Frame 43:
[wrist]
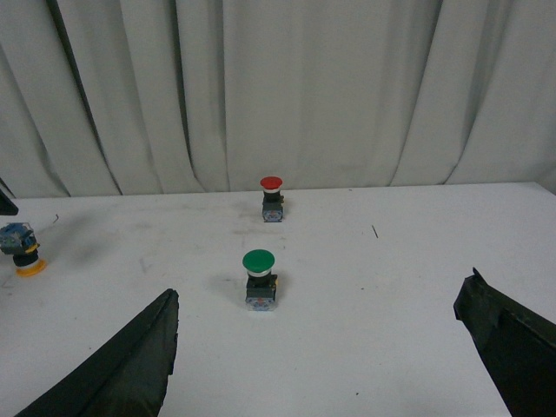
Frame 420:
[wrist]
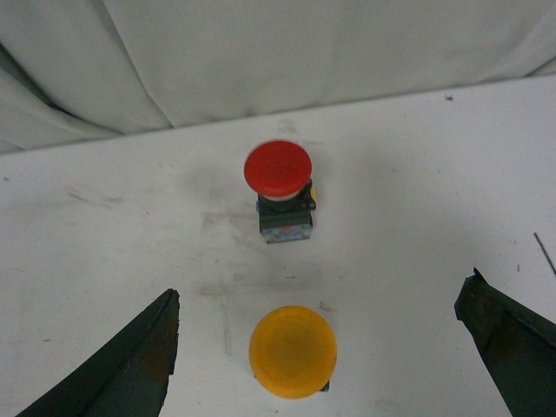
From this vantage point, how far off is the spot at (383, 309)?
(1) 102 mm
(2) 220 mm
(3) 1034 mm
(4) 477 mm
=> 2
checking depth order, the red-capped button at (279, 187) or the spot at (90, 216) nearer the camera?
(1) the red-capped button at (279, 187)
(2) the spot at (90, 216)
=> 1
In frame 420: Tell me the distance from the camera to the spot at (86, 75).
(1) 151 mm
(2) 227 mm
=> 2
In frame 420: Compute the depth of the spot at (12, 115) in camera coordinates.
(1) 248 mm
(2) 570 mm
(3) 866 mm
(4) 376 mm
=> 1
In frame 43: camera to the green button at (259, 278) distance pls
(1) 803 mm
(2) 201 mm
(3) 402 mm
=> 3
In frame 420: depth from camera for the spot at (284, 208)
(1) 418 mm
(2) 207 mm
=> 2
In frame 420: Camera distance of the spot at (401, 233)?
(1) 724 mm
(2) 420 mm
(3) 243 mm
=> 3
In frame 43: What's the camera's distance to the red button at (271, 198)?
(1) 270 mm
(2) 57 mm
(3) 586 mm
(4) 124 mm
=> 3
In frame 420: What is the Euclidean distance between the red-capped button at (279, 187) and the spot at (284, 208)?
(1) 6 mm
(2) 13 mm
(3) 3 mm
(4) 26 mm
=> 4
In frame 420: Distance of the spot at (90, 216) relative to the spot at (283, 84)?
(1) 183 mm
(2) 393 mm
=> 1
